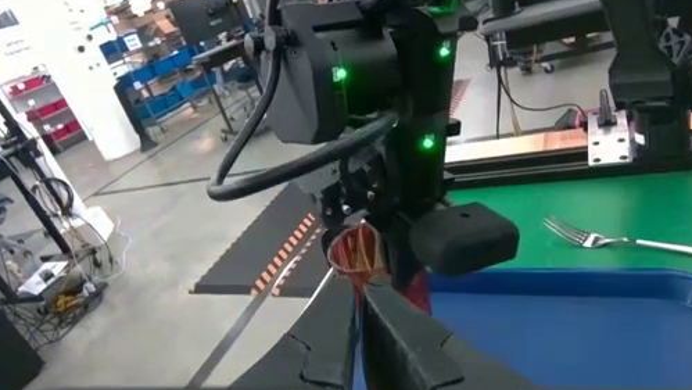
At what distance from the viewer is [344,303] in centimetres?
8.7

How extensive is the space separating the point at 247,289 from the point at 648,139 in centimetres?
204.3

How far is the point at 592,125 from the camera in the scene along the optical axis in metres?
0.722

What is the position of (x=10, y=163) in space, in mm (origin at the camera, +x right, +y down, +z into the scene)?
(-2285, -220, 2887)

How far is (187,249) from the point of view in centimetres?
301.5

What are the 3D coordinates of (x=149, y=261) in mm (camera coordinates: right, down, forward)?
(-1384, 466, 3035)

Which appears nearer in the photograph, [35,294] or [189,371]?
[189,371]

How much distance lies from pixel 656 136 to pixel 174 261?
2.840 meters

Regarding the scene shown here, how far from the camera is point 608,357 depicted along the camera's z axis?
383mm

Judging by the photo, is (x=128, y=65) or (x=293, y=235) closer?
(x=293, y=235)

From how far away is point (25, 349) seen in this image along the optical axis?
2.187 m

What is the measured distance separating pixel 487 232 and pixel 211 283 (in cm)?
242.0

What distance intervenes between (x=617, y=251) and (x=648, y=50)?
0.220 metres

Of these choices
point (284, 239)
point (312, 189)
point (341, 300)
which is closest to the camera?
point (341, 300)

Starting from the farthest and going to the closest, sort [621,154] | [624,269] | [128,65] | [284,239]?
[128,65], [284,239], [621,154], [624,269]

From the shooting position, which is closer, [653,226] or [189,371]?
[653,226]

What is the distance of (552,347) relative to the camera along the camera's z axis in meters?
0.409

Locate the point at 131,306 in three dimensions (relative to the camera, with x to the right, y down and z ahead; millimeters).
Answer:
(-1292, 665, 2571)

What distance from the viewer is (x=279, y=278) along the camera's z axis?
7.630 ft

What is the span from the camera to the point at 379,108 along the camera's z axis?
28.3 centimetres

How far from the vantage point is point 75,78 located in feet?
16.833

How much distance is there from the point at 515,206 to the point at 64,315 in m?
3.006

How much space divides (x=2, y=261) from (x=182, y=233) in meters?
1.335
